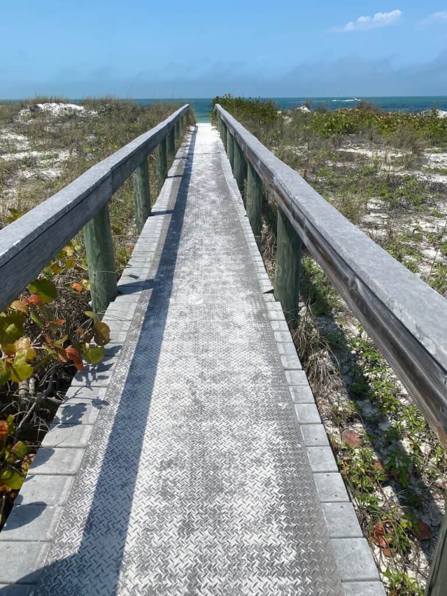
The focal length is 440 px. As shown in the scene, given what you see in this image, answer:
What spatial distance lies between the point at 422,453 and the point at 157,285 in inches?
88.2

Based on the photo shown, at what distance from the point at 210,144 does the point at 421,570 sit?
12306 mm

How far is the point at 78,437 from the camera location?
6.76ft

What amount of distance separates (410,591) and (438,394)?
4.02 ft

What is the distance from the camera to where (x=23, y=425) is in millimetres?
2416

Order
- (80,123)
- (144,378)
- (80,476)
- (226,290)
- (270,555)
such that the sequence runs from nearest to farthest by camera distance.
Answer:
(270,555) → (80,476) → (144,378) → (226,290) → (80,123)

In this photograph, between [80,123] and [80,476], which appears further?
[80,123]

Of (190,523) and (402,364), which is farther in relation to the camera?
(190,523)

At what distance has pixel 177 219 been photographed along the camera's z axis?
541 cm

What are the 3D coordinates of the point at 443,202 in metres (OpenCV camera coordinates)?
(3.57, -1.56, 7.21)

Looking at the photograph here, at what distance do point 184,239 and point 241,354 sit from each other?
7.50 ft

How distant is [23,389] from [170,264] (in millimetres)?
1809

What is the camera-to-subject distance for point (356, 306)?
1429mm

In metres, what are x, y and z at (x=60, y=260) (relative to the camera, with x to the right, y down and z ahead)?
(-1.39, -0.32, 3.77)

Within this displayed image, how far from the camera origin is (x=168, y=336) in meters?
2.89

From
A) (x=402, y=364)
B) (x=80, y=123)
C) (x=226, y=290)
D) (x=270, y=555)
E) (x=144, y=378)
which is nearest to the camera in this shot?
(x=402, y=364)

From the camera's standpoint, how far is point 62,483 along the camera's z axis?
5.97 feet

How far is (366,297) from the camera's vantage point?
1.29 meters

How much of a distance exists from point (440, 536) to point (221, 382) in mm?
1641

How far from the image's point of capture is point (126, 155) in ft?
12.1

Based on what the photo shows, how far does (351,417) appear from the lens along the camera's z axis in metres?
2.64

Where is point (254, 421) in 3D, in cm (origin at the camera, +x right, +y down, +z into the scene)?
(15, 61, 218)

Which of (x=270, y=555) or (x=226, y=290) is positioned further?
(x=226, y=290)
